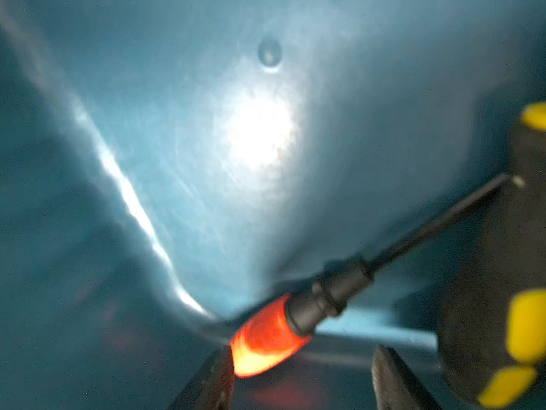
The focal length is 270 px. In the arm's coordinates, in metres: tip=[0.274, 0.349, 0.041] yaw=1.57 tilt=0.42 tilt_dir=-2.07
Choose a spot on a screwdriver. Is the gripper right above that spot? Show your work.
Screwdriver: at (253, 340)
Spot straight below the gripper: (327, 318)
Error right in the image ≈ -0.027 m
Error up in the image ≈ -0.005 m
Image right, in the arm's axes = (cos(yaw), sin(yaw)) = (cos(1.57), sin(1.57)) = (0.001, 1.000)
Image up, in the arm's axes = (-sin(yaw), cos(yaw)) = (-1.000, 0.001)
Move = error right * image right + error up * image up = -0.027 * (0.001, 1.000) + (-0.005) * (-1.000, 0.001) = (0.005, -0.027) m
Goal = tip + move = (0.274, 0.349) + (0.005, -0.027) = (0.279, 0.322) m
Distance to move = sqrt(0.005^2 + (-0.027)^2) = 0.027 m
Lined up (within 0.02 m)? 0.027 >= 0.02, so no
